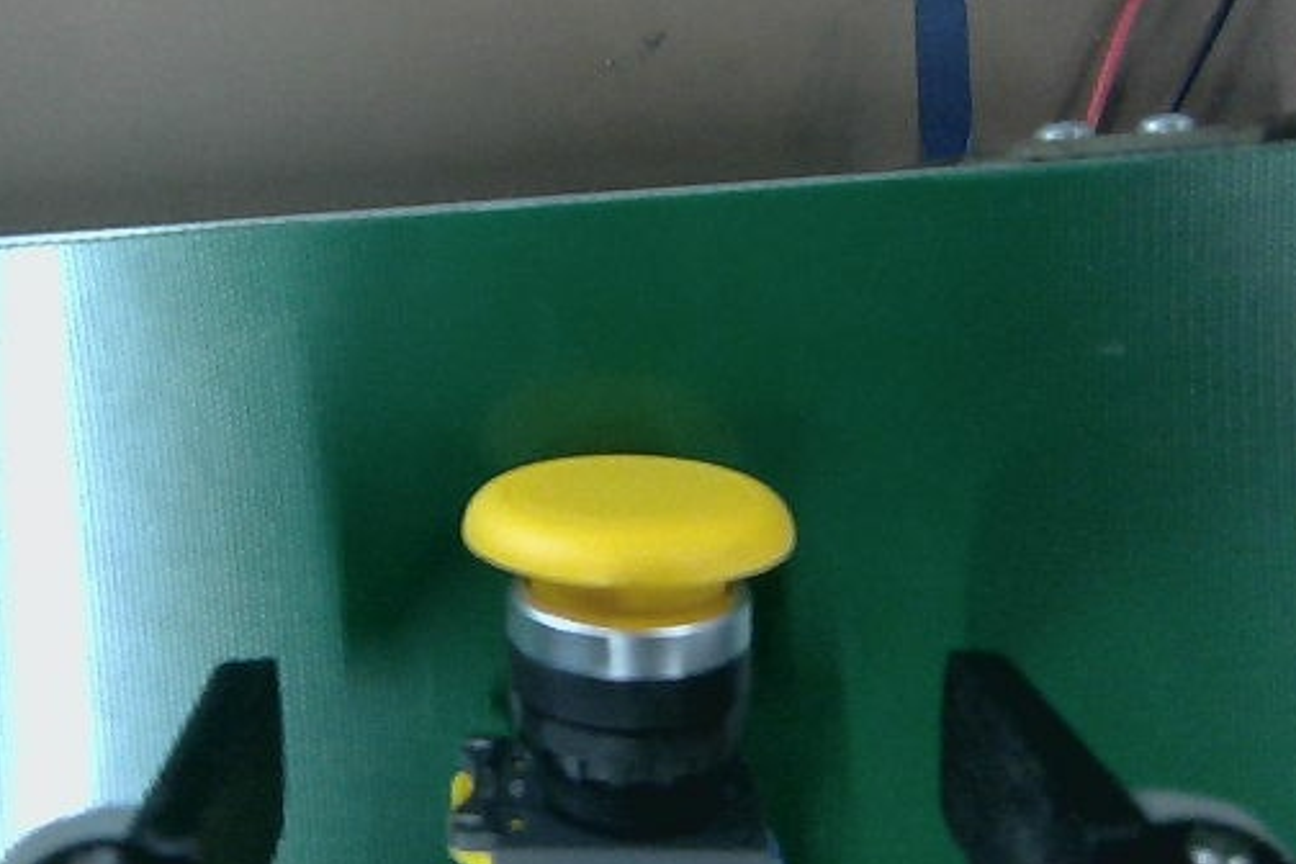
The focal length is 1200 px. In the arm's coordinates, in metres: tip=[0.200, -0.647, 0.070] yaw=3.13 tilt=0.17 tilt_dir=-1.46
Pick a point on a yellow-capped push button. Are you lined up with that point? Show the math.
Yellow-capped push button: pixel (633, 543)
Going straight down, the gripper lands at: (604, 692)
Offset right in the picture ~ 0.004 m
Offset up in the picture ~ 0.023 m
Picture right, in the arm's axes = (cos(yaw), sin(yaw)) = (cos(3.13), sin(3.13)) = (-1.000, 0.012)
Picture up, in the arm's axes = (-sin(yaw), cos(yaw)) = (-0.012, -1.000)
Move = offset right * picture right + offset up * picture up = 0.004 * (-1.000, 0.012) + 0.023 * (-0.012, -1.000) = (-0.004, -0.023) m
New position = tip + move = (0.200, -0.647) + (-0.004, -0.023) = (0.196, -0.670) m
Distance to move = sqrt((-0.004)**2 + (-0.023)**2) = 0.023 m
Lined up (within 0.02 m)? 0.023 >= 0.02, so no
